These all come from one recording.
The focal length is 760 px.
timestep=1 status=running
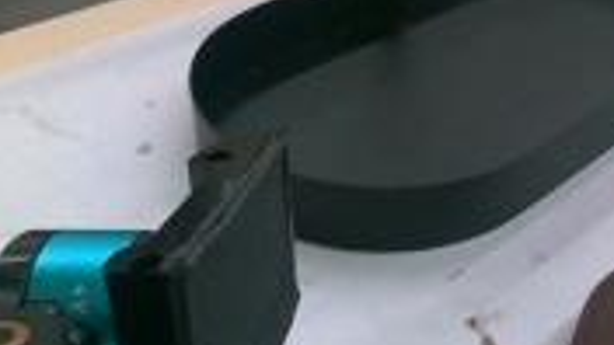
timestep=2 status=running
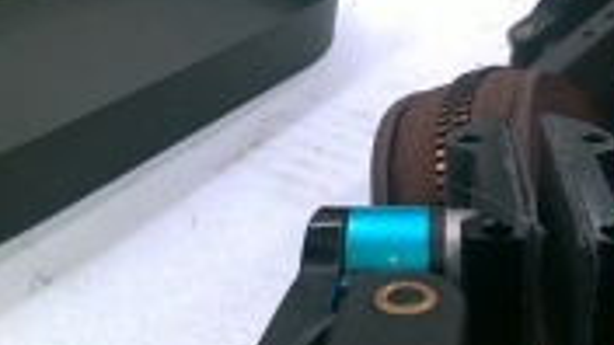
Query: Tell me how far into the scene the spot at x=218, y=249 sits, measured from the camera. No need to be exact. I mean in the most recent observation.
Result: Roughly 24 cm.
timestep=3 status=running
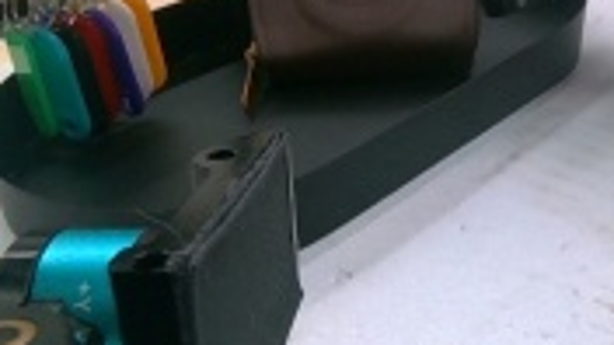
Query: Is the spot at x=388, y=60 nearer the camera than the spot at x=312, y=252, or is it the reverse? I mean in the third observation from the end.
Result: The spot at x=312, y=252.
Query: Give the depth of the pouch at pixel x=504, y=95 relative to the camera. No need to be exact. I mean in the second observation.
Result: Roughly 15 cm.
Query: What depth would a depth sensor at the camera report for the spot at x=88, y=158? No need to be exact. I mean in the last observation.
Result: Roughly 33 cm.
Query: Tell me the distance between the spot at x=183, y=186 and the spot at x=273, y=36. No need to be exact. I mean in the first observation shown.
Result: Roughly 9 cm.
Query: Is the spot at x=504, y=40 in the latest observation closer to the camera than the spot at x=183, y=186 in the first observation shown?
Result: No.
